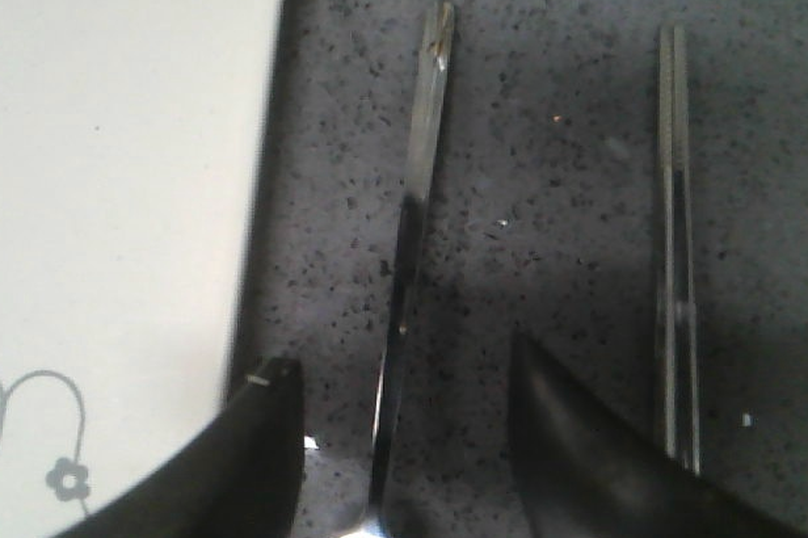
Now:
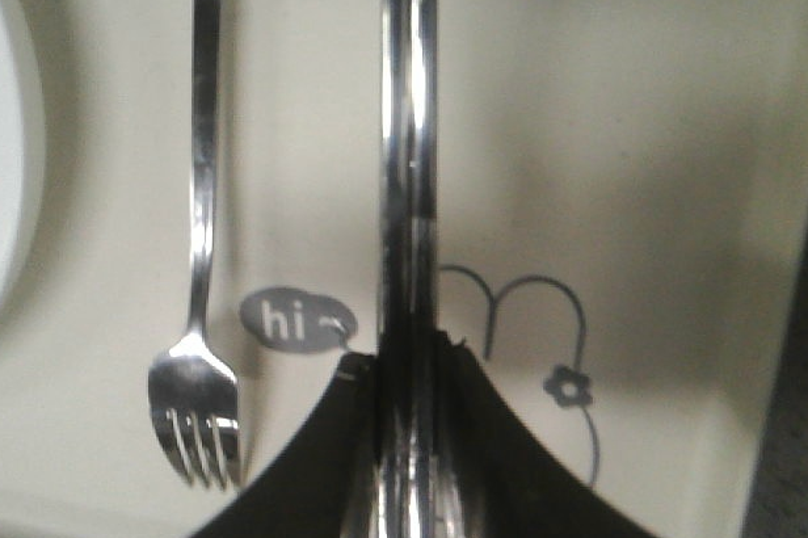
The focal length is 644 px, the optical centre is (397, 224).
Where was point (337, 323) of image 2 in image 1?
out of view
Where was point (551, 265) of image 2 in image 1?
[58, 360]
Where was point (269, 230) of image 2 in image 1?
out of view
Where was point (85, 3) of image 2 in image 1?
out of view
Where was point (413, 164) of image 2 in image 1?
out of view
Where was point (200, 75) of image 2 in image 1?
out of view
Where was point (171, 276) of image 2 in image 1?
out of view
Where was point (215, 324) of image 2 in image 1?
out of view
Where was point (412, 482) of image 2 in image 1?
out of view
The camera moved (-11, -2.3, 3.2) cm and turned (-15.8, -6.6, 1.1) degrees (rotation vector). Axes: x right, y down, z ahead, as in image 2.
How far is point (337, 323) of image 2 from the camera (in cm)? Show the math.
In image 1: out of view, so can't triangulate
Depth by eye ≈ 17.1 cm
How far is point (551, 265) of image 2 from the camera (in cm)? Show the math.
In image 1: (58, 360)
Lens distortion: small
Corrected for the turn = (58, 360) rotated by (15.8, 6.6, -1.1) degrees = (154, 183)
Shift in x = 154 − 551 = -397 px
Pixels from centre = 154 − 397 = -243 px
Depth = (focal length × move right − pixels from centre × move ahead) / shift = (644 × (-11) − (-243) × 3.2) / (-397) = (-7084 − (-777.6)) / (-397) = -6306.4 / (-397) = 15.9 cm
